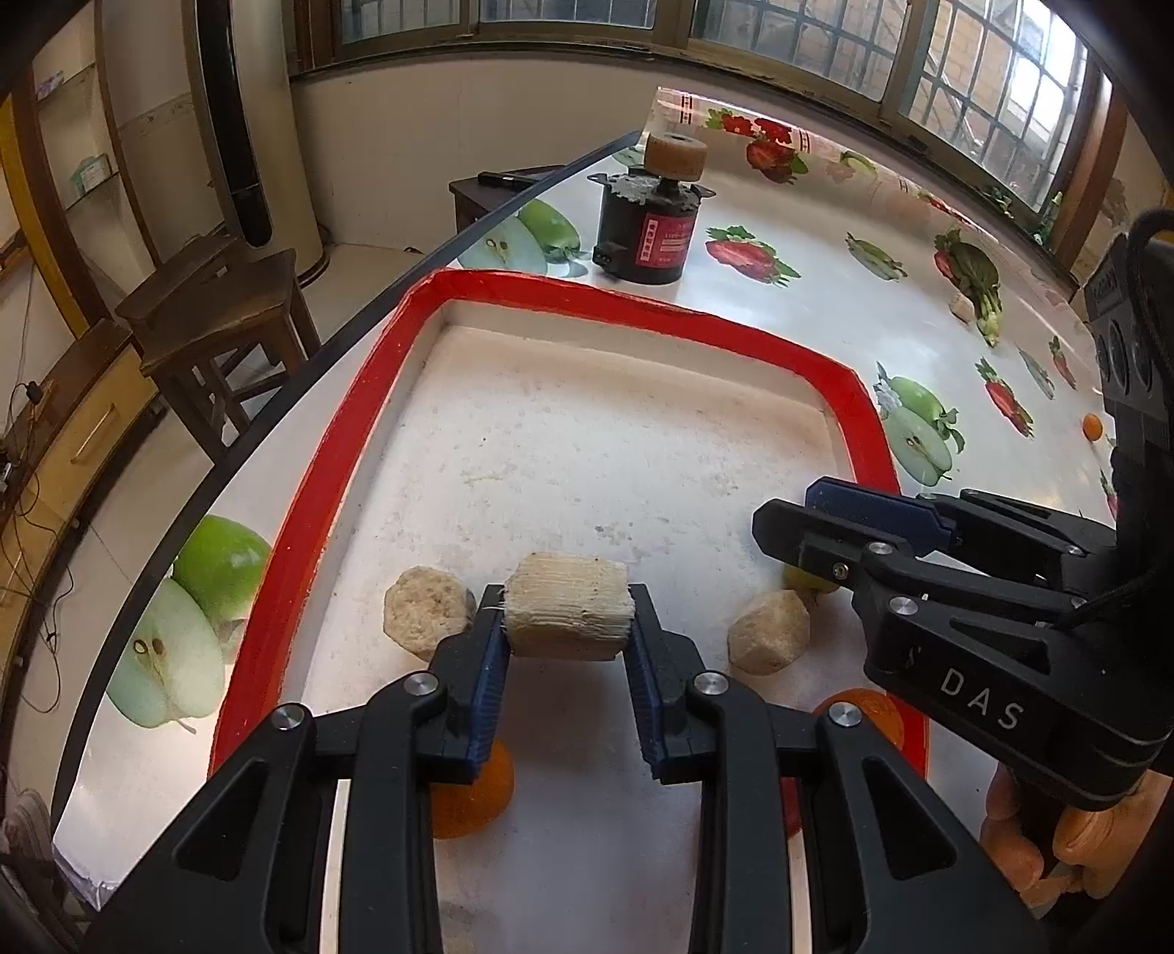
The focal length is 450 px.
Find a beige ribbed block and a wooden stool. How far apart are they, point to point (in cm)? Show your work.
Beige ribbed block: pixel (569, 609), depth ~ 10.4 cm
Wooden stool: pixel (219, 309), depth ~ 69.1 cm
Gap in the image plane ~ 81.9 cm
Depth gap = 69.1 - 10.4 = 58.7 cm
Total distance = sqrt(gap in the image plane**2 + depth gap**2) = sqrt(81.9**2 + 58.7**2) = 100.8 cm
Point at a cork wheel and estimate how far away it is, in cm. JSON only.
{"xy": [675, 158], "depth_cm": 19.1}
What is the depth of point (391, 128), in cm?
114.8
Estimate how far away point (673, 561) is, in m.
0.151
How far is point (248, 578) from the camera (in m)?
0.128
